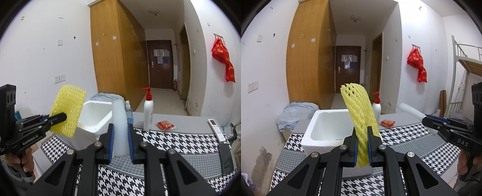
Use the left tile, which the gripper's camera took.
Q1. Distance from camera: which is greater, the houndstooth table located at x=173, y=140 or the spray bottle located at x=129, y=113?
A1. the spray bottle

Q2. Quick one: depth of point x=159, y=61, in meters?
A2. 3.203 m

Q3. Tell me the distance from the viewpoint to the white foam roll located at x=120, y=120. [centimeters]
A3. 13.1 cm

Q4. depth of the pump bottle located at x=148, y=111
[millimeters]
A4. 374 mm

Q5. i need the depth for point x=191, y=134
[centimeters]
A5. 31.8 cm

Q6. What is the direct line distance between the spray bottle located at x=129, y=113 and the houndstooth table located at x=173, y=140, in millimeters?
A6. 251 mm

